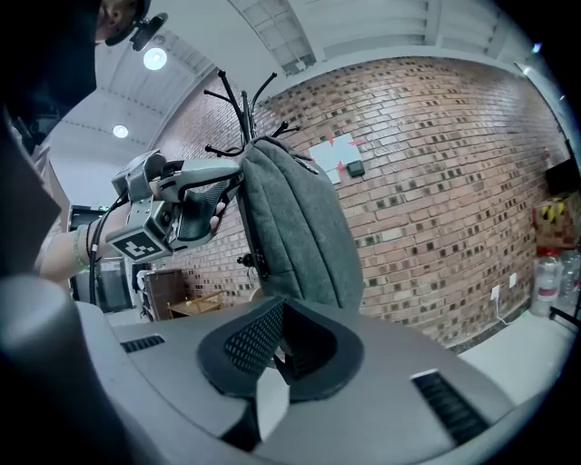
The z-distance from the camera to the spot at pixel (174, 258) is 1.870 m.
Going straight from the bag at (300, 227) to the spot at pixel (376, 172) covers 0.823 m.
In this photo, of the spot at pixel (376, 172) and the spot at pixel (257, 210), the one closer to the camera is the spot at pixel (257, 210).
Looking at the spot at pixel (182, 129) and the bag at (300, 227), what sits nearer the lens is the bag at (300, 227).
